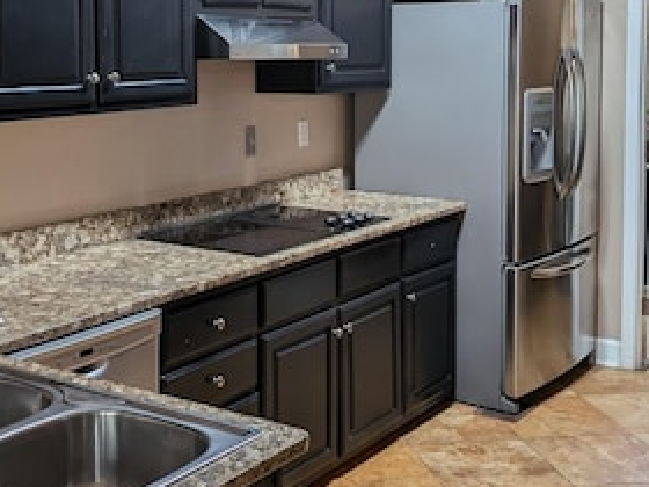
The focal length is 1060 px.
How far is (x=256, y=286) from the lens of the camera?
10.5 feet

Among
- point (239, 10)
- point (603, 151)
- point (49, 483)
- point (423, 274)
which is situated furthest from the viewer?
point (603, 151)

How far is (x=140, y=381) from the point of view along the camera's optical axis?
276 cm

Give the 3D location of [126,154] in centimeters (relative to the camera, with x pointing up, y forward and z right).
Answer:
(30, 353, -67)

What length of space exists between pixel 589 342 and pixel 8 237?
2.93m

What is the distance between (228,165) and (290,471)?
3.85 feet

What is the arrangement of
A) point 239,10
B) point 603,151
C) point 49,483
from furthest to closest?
point 603,151, point 239,10, point 49,483

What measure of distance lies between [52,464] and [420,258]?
2.40 meters

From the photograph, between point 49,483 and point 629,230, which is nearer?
point 49,483

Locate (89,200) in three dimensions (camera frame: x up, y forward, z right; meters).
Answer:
(0.14, 3.41, -0.76)

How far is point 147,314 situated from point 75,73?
2.23 feet

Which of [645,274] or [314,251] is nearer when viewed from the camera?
[314,251]

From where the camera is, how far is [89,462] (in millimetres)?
1933

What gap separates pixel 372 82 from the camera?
425cm

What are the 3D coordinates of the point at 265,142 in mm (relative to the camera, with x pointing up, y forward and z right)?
(401, 4190, -236)

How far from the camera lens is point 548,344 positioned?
181 inches

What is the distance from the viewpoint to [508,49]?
4096mm

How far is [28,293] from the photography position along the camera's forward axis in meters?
2.79

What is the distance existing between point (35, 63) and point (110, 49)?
0.27 meters

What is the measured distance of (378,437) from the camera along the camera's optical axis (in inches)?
157

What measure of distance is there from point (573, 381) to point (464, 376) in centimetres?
66

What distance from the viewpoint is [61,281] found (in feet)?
9.56

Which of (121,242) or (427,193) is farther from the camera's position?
(427,193)
